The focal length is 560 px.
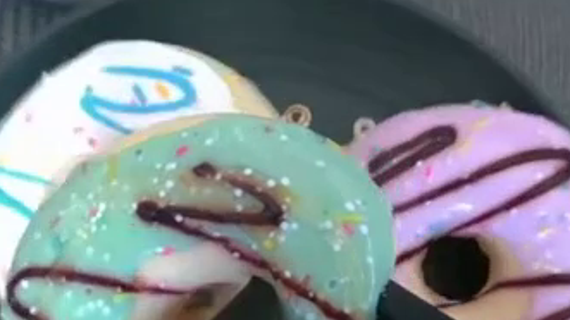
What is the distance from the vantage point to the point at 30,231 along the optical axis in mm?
97

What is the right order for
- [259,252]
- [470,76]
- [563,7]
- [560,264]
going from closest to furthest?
[259,252]
[560,264]
[470,76]
[563,7]

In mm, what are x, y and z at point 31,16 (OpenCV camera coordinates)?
(-82, -46, 180)

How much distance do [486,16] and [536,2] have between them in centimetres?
1.7

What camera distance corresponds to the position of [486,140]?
13.2 cm

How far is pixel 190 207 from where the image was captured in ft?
0.300

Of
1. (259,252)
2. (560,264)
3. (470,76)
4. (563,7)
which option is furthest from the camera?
(563,7)

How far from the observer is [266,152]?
9.5 centimetres

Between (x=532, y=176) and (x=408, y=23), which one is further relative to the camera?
(x=408, y=23)

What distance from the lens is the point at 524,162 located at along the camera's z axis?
0.422ft

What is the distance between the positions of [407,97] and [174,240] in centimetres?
10.1

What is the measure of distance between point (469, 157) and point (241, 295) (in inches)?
2.73

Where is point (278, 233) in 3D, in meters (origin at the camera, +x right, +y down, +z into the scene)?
(-0.001, 0.012, 0.090)

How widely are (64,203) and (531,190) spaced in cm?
9.9

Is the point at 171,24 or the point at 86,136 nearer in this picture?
the point at 86,136

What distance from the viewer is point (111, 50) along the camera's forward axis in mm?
140

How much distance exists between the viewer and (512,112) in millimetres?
135

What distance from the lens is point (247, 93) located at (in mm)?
136

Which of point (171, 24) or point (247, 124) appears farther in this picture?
point (171, 24)

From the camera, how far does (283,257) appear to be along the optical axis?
89 mm

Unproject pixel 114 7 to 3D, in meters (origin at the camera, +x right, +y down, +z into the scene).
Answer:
(-0.048, -0.042, 0.158)

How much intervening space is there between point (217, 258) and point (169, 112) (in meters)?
0.053
